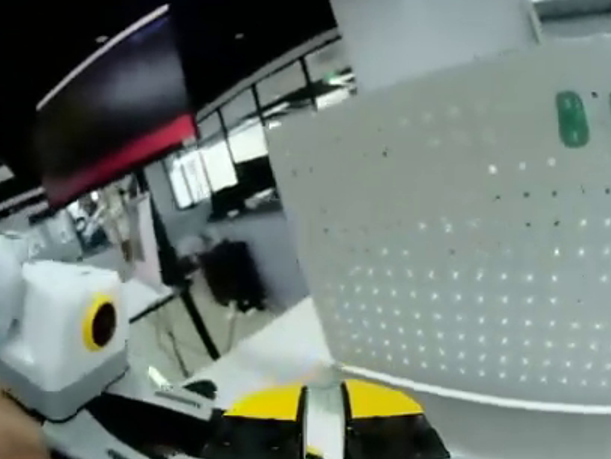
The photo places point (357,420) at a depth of 0.08m.
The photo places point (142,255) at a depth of 0.82m.
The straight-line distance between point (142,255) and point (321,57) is 3.58m.
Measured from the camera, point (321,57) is 3.57m away.
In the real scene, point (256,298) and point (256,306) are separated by 0.07m, point to point.
